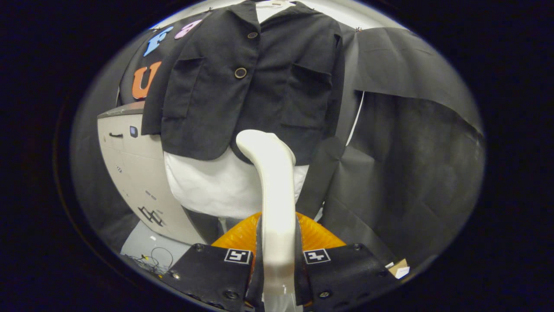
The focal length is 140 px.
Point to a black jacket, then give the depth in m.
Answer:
(242,91), 0.202 m

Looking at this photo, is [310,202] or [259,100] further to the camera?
[310,202]

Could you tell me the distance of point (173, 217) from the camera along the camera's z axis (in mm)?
428

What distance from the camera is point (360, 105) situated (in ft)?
2.272

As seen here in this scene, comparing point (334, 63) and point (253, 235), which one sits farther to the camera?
point (334, 63)

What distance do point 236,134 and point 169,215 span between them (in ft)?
1.756

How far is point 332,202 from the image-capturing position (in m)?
0.897

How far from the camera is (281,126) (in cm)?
24.2

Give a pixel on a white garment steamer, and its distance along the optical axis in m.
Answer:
(273, 190), 0.117 m

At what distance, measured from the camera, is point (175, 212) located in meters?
0.407

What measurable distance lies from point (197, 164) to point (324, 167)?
2.487 ft

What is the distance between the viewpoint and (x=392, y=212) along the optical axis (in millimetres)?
468

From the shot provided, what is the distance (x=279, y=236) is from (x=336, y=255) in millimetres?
47

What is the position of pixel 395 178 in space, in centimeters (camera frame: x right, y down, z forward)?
(53.8, 9.1, 48.8)

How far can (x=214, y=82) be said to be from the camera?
18.7 centimetres

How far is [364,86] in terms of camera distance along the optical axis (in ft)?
1.810

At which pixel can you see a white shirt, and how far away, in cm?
(217, 186), 27.6 cm

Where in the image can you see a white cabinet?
[130,173]

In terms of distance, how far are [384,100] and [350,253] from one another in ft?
2.610

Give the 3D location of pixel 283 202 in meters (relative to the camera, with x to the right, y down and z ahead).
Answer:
(0.004, 0.038, 0.112)

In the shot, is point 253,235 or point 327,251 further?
point 253,235
